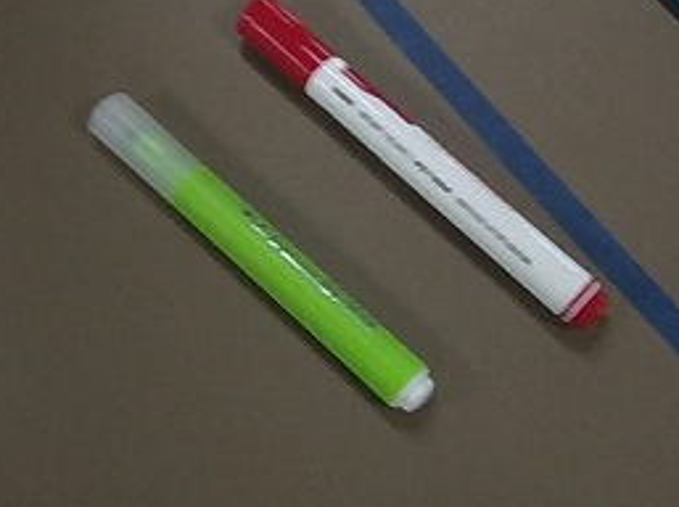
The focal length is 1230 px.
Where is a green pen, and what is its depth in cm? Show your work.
Pixel: (138, 141)
Endpoints: (101, 104), (424, 401)
Span in the image = sqrt((424 - 101)^2 + (401 - 104)^2) = 439 px
Actual span ≈ 13.6 cm
Depth = focal length * actual span / span in the image = 1230 * 13.6 / 439 = 38.1 cm
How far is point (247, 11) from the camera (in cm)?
38.2
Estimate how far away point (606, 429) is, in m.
0.364
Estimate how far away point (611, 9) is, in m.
0.392
